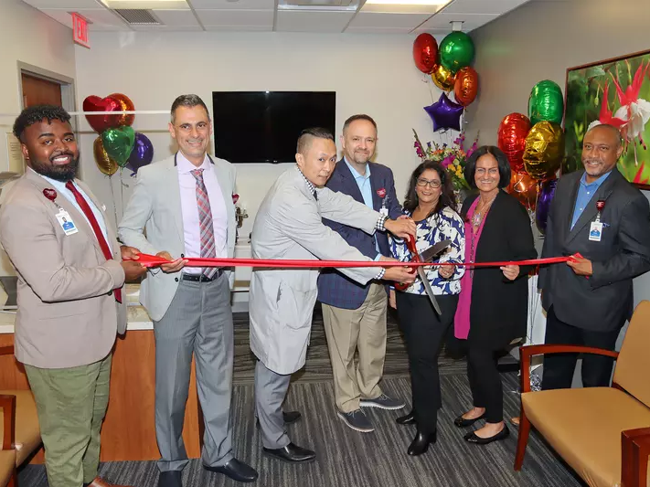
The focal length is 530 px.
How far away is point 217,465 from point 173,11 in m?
4.18

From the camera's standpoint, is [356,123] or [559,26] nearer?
[356,123]

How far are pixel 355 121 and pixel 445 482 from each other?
6.84ft

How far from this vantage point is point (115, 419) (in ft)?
9.56

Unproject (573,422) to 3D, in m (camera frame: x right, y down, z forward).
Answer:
(1.16, 0.83, 2.45)

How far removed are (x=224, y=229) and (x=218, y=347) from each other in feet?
2.03

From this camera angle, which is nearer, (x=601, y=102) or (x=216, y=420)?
(x=216, y=420)

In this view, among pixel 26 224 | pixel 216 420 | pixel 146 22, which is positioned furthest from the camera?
pixel 146 22

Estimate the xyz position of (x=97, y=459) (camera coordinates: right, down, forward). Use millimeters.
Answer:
(-1110, 1052, 2554)

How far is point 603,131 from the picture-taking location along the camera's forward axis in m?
2.78

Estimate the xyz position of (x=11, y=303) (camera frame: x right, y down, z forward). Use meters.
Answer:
(-1.81, 0.35, 3.03)

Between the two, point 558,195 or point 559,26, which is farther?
point 559,26

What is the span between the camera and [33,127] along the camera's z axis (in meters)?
2.06

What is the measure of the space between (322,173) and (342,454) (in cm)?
168

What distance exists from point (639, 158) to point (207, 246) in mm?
2430

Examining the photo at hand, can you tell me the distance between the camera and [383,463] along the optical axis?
3007 mm

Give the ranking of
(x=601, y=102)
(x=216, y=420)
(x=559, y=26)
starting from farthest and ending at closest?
(x=559, y=26)
(x=601, y=102)
(x=216, y=420)

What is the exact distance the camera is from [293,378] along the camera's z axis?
4150 millimetres

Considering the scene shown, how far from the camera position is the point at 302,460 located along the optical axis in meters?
3.00

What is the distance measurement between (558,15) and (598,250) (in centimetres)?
228

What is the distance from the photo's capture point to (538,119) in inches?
149

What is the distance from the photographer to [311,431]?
337 centimetres

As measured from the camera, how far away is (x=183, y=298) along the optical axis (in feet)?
8.35
